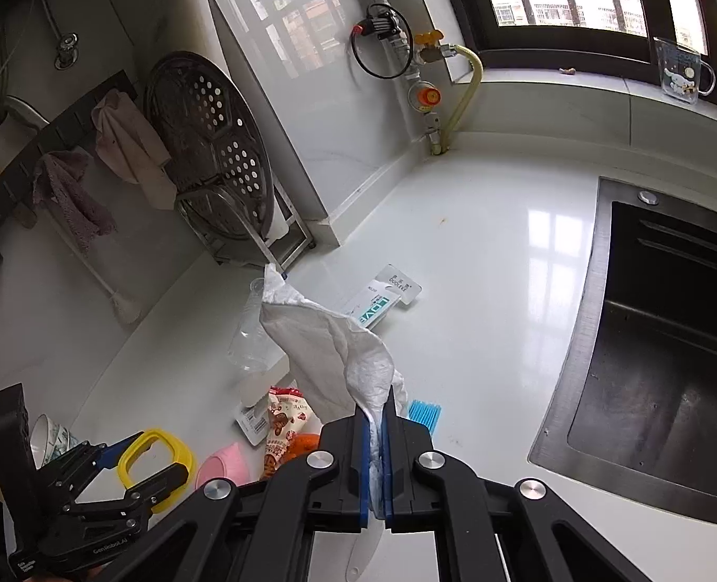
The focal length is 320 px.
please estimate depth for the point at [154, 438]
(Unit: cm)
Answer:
21.3 cm.
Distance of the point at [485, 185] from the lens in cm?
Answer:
45.1 cm.
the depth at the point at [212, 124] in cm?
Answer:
32.0 cm.
